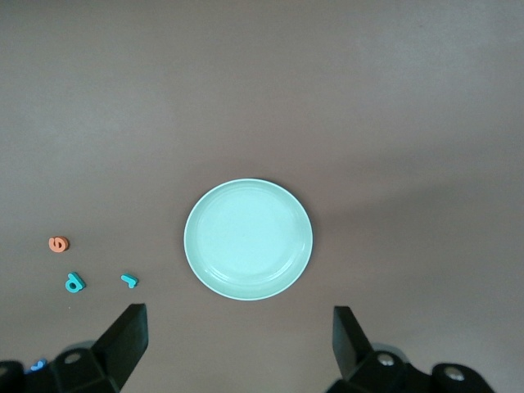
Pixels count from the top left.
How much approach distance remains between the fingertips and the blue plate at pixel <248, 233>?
Roughly 0.342 metres
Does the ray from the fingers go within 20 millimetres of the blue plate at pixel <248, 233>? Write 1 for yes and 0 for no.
0
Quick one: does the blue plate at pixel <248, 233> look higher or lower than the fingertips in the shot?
Higher
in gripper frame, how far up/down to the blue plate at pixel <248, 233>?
0.038 metres down
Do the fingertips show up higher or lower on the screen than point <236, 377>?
Higher
